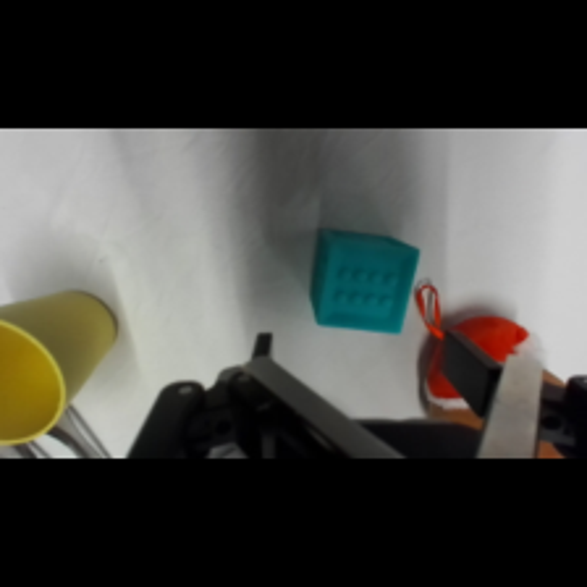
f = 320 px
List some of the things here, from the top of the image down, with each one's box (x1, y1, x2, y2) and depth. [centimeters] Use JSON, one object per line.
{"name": "teal cube", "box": [312, 231, 419, 333], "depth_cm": 19.3}
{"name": "yellow cup", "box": [0, 291, 118, 445], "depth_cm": 17.2}

